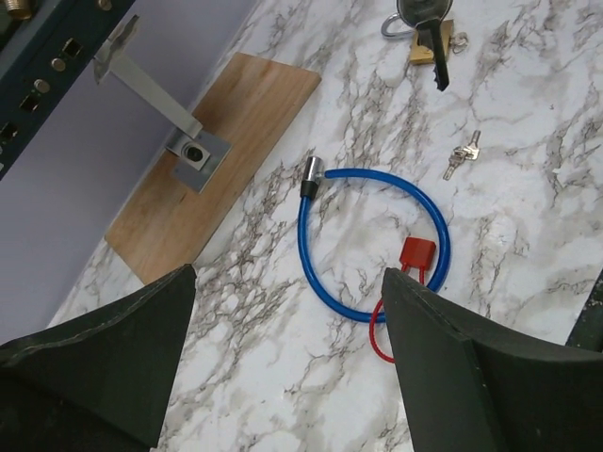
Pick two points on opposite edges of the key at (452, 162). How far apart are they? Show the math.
True size ≈ 3.8 cm
Edges: (443, 174), (464, 149)
Apparent size = √((464 − 443)² + (174 − 149)²) = 33 px
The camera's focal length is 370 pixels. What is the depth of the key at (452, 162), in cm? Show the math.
Distance = focal length × true size ÷ apparent size = 370 × 3.8 ÷ 33 = 42.6 cm
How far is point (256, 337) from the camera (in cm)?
48.5
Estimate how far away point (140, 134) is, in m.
0.700
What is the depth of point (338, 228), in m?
0.490
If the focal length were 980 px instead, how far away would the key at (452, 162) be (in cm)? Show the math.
Distance = focal length × true size ÷ apparent size = 980 × 3.8 ÷ 33 = 112.8 cm
